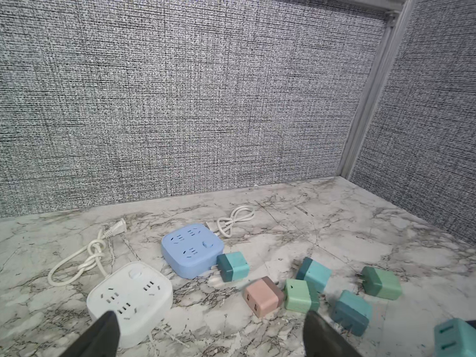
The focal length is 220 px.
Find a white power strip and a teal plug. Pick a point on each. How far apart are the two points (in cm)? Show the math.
White power strip: pixel (135, 293), depth ≈ 30.8 cm
Teal plug: pixel (463, 349), depth ≈ 17.0 cm
Offset across the image ≈ 30.5 cm
Depth offset = 30.8 − 17.0 = 13.8 cm
Total distance = √(offset across the image² + depth offset²) = √(30.5² + 13.8²) = 33.5 cm
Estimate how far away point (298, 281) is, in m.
0.344
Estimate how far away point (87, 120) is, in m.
0.498
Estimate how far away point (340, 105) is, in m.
0.709
